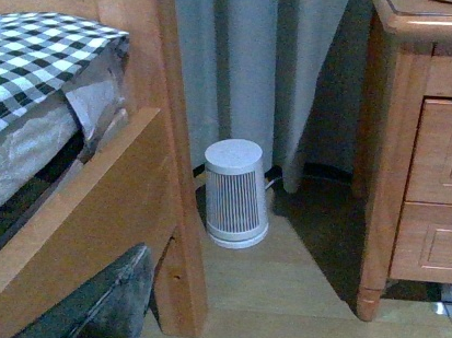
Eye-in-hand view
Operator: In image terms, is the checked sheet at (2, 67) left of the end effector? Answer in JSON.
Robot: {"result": true}
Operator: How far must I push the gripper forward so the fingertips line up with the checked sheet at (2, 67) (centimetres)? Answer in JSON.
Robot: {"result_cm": 22.4}
